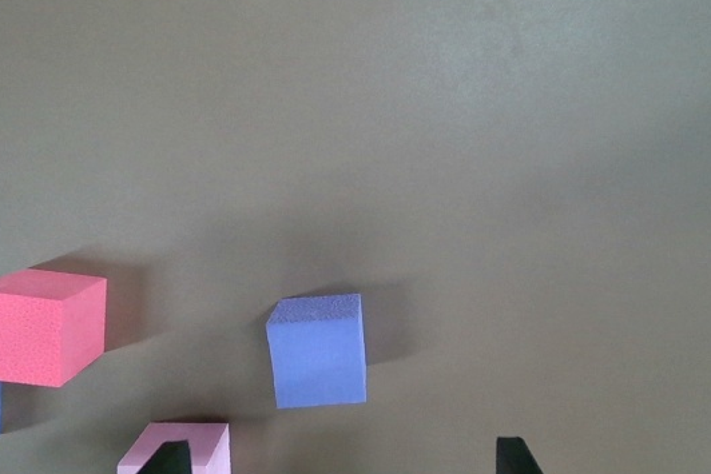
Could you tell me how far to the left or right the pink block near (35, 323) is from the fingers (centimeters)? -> 20.6 cm left
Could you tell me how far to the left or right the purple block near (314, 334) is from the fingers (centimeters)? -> 2.9 cm left
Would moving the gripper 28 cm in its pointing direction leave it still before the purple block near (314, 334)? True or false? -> false
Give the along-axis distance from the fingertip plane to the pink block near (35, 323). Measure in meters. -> 0.165 m
